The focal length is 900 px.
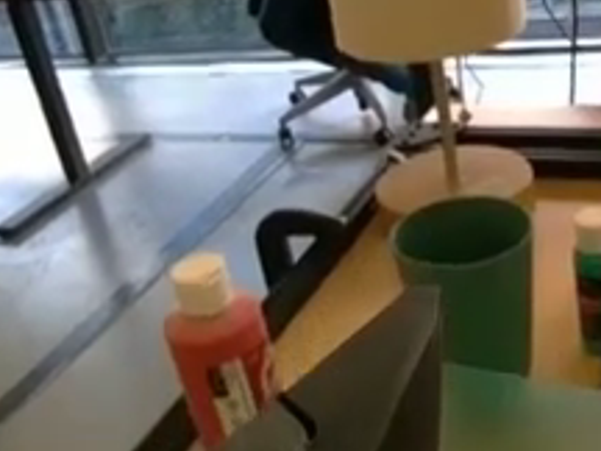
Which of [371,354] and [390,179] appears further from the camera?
[390,179]

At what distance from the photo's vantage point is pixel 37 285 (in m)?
2.73

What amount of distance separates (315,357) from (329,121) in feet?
9.23

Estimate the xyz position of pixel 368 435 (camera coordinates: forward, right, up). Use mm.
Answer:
(69, 5, -16)

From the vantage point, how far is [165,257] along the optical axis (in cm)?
272.7

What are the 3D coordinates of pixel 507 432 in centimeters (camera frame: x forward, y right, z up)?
(49.6, 11.6, -11.5)

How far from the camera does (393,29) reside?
673 millimetres

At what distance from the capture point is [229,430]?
1.587 ft

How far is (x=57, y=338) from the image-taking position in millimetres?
2451

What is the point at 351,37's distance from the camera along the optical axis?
2.299 feet

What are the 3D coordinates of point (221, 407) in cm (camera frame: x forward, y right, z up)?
(47.7, -3.8, -9.2)

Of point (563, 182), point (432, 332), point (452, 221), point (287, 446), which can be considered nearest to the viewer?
point (287, 446)

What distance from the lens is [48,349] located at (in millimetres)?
2404

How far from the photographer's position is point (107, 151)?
140.13 inches

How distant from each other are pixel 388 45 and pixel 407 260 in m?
0.23

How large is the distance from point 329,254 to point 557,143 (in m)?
0.27

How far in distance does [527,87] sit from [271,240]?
2315mm

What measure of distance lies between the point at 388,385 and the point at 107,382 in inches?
87.22

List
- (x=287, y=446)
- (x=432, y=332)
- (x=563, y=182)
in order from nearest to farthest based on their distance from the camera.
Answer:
(x=287, y=446), (x=432, y=332), (x=563, y=182)

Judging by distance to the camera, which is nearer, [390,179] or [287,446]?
[287,446]

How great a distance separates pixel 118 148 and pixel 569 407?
3.22m

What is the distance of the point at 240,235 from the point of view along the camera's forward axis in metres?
2.76
